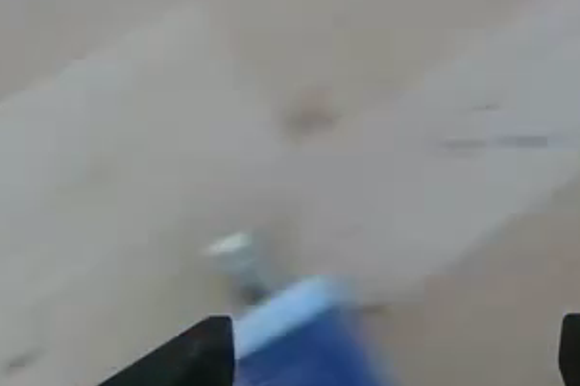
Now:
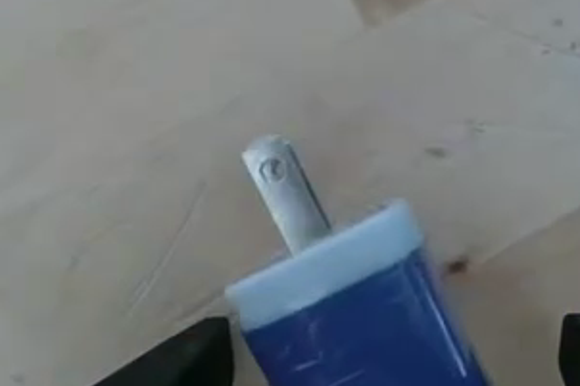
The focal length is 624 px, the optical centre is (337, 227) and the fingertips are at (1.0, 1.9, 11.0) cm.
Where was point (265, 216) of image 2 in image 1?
[229, 283]
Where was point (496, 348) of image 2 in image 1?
[408, 362]
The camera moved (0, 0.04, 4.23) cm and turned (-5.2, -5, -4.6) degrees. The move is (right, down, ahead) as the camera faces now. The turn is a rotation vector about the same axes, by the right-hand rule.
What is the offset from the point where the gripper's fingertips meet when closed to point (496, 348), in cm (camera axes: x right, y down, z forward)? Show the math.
Match in image 1: (408, 362)
Lens distortion: small
Without the rotation = (408, 362) rotated by (5.2, 5, 4.6) degrees = (453, 312)
Shift in x = 453 − 496 = -43 px
Pixels from centre = 453 − 337 = 116 px
Depth = (focal length × move right − pixels from centre × move ahead) ÷ shift = (624 × 0 − 116 × 4.23) ÷ (-43) = (0 − 490.68) ÷ (-43) = -490.68 ÷ (-43) = 11.4 cm
Right of the camera = (x − centre x) × depth ÷ focal length = (496 − 337) × 11.4 ÷ 624 = 2.9 cm
Down from the camera = (y − centre y) × depth ÷ focal length = (348 − 227) × 11.4 ÷ 624 = 2.2 cm
Offset = (right, down, depth) − fingertips = (2.9, 2.2, 11.4) − (1.0, 1.9, 11.0) = (1.9, 0.3, 0.4) cm
If I closed now, would that point be between the fingertips? yes
